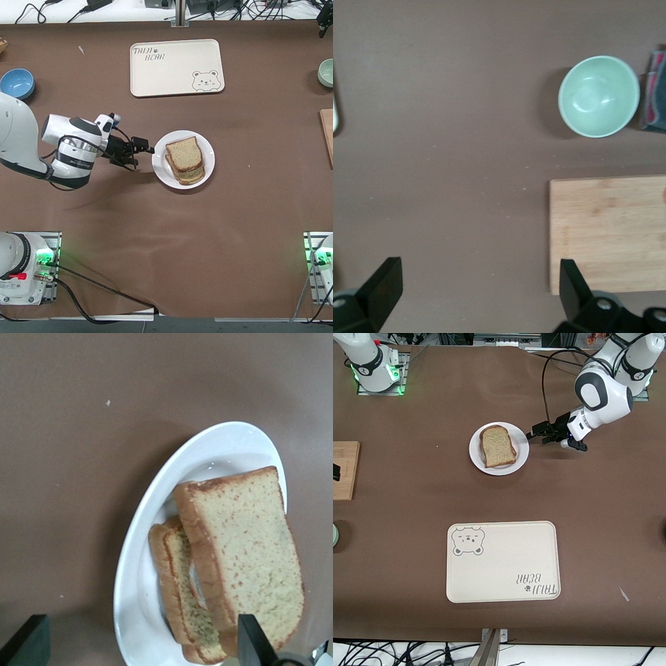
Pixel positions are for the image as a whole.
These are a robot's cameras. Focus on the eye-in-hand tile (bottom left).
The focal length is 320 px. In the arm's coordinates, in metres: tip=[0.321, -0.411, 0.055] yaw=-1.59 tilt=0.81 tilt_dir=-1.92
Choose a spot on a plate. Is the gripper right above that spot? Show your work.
Plate: pixel (145, 629)
Going straight down, the gripper lands at: (118, 603)
Gap right in the picture ≈ 0.030 m
Gap up in the picture ≈ -0.044 m
Picture right, in the arm's axes = (cos(yaw), sin(yaw)) = (cos(-1.59), sin(-1.59)) = (-0.019, -1.000)
Picture up, in the arm's axes = (-sin(yaw), cos(yaw)) = (1.000, -0.019)
Move = gap right · picture right + gap up · picture up = 0.030 · (-0.019, -1.000) + (-0.044) · (1.000, -0.019) = (-0.045, -0.029) m
New position = tip + move = (0.321, -0.411) + (-0.045, -0.029) = (0.276, -0.440) m
Length of the move = √((-0.045)² + (-0.029)²) = 0.054 m
Lined up (within 0.02 m)? 0.054 ≥ 0.02, so no
